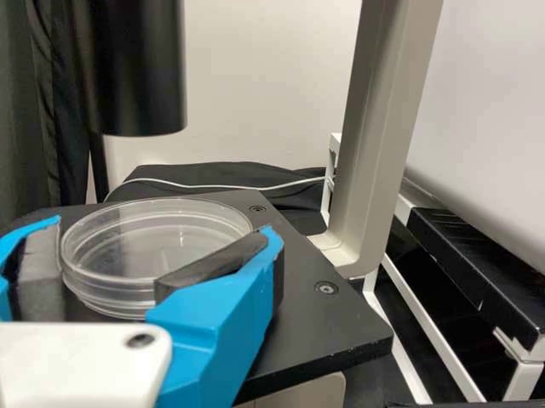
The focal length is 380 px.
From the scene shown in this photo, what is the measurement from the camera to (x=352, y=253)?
236 millimetres

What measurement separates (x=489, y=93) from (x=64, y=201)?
2.622 ft

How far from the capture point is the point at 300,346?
0.518 ft

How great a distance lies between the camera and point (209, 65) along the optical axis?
29.70 inches

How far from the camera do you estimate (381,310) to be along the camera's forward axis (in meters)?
0.439

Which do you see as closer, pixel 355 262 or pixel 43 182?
pixel 355 262

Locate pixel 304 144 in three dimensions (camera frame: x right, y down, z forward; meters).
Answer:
(0.077, -0.123, 0.842)

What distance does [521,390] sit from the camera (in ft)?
0.728

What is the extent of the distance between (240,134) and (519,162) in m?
0.616

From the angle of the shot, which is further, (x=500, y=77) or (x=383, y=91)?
(x=500, y=77)

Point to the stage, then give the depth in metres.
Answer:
[328,326], 0.169 metres

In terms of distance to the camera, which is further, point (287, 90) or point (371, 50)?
point (287, 90)

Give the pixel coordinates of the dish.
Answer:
(163, 234)

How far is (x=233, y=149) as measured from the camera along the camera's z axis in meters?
0.828

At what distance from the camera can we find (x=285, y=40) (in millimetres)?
751

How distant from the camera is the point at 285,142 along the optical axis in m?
0.835

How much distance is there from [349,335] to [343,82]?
71.3 cm

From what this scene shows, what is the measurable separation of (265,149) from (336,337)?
2.276 ft

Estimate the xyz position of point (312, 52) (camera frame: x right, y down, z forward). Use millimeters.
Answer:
(86, -297, 767)
